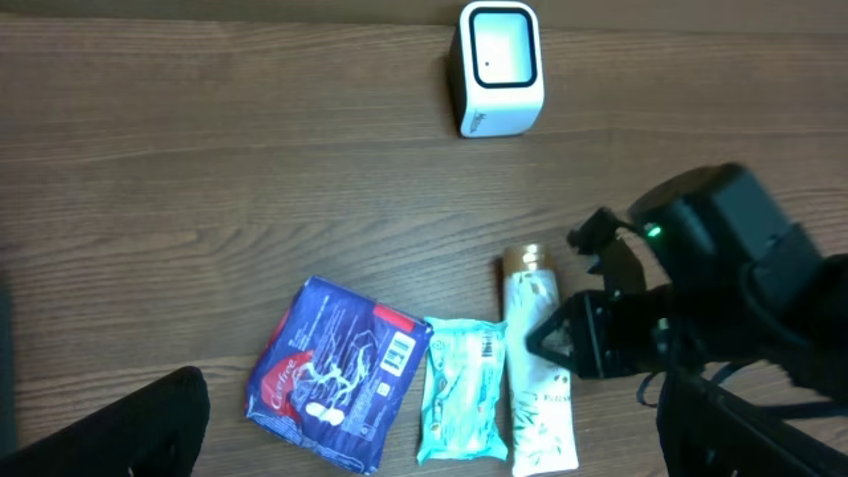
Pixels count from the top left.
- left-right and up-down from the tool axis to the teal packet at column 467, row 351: 3.8 centimetres to the right and 19.8 centimetres down
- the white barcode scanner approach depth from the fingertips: 42.0 centimetres
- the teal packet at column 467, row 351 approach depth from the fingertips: 24.3 centimetres
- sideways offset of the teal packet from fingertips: 3.8 centimetres to the right
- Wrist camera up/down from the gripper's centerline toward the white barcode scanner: up
